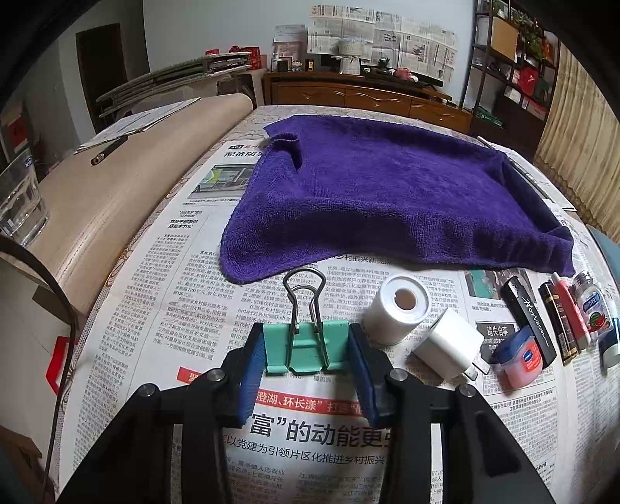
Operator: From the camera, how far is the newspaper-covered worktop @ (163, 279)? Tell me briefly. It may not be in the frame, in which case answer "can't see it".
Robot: The depth is 15.0 centimetres.
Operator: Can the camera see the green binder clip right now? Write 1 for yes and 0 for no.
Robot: 1
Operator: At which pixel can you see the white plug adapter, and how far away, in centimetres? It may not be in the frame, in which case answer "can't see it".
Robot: (446, 347), 9.6 centimetres
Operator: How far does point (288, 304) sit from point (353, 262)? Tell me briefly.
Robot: I'd say 5.3 centimetres.
